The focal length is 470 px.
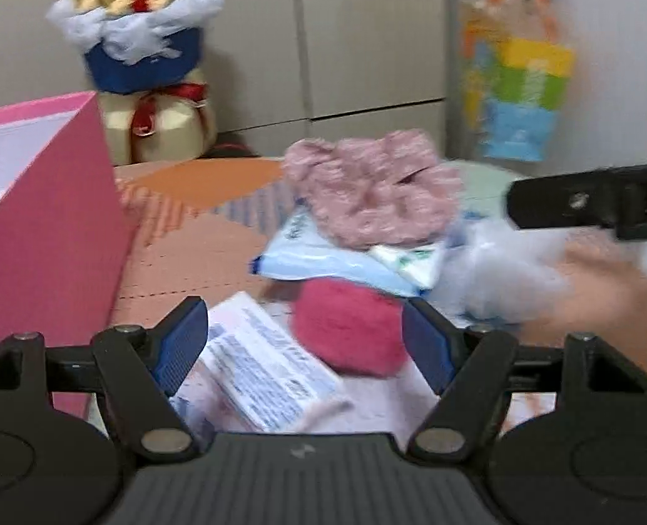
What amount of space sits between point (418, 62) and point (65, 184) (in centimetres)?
94.7

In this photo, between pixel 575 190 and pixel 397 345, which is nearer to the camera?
pixel 575 190

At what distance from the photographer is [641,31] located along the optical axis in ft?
1.464

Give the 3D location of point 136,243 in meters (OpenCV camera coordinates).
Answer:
(-0.135, -0.011, 0.319)

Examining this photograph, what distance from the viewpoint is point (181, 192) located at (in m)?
0.395

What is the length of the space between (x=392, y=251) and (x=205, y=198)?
20.3 centimetres

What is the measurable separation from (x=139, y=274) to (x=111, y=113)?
520mm

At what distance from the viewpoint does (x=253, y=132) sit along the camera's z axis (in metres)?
0.959

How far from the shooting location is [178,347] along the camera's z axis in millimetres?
116

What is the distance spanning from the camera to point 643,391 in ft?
0.223

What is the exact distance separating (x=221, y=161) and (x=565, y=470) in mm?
452

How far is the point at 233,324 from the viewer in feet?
0.715

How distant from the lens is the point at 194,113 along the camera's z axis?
0.705 metres

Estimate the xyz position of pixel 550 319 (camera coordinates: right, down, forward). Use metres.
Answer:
(0.127, 0.035, 0.239)

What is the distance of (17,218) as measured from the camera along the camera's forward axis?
150 mm

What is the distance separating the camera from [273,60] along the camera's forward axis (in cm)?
88.7

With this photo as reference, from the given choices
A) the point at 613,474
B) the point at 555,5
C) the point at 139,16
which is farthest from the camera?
the point at 555,5

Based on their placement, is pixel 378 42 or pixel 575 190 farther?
pixel 378 42

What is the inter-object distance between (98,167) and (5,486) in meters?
0.245

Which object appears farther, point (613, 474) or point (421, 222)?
point (421, 222)

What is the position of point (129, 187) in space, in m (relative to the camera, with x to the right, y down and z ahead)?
(-0.178, -0.065, 0.399)

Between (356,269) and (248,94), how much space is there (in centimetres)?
78.8

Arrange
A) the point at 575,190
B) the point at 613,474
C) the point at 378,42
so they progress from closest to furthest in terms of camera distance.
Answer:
the point at 613,474 → the point at 575,190 → the point at 378,42
